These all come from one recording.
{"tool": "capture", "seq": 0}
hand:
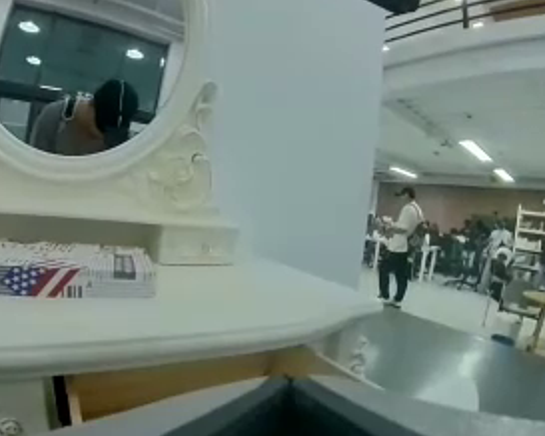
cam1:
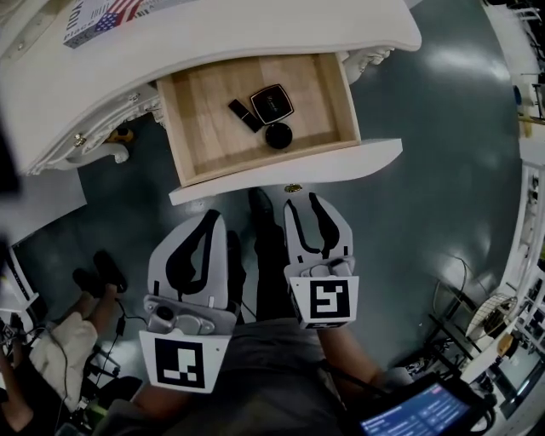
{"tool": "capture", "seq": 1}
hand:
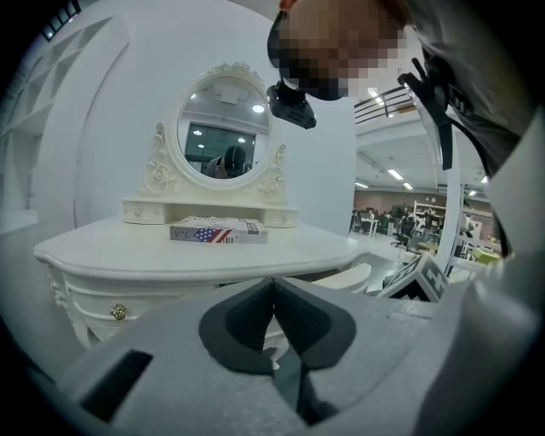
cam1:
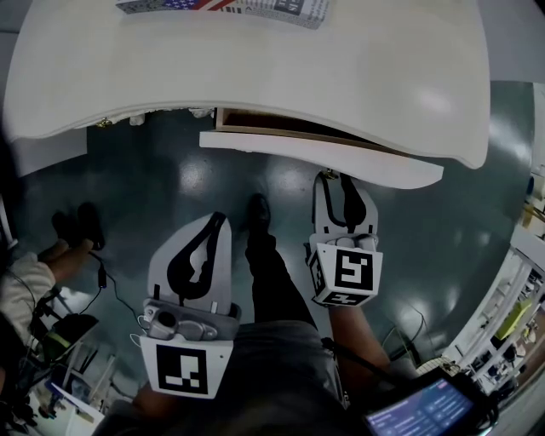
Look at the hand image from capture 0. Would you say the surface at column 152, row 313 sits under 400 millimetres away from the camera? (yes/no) Yes
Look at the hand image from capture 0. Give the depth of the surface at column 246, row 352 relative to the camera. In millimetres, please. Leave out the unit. 311
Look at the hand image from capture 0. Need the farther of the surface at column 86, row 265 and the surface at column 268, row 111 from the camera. surface at column 268, row 111
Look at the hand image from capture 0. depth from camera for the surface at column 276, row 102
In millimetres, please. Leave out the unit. 839
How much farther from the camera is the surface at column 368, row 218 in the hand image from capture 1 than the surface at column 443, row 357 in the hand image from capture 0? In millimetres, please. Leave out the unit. 2314
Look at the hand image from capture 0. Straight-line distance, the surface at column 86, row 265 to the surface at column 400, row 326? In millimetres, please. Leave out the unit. 2705
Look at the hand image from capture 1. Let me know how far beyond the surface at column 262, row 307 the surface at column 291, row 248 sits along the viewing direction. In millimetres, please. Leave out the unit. 241
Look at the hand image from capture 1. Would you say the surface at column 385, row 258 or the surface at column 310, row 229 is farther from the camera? surface at column 385, row 258
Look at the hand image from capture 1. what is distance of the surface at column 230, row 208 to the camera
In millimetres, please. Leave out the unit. 471
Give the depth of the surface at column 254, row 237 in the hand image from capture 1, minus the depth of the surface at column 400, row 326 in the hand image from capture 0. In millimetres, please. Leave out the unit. -2150
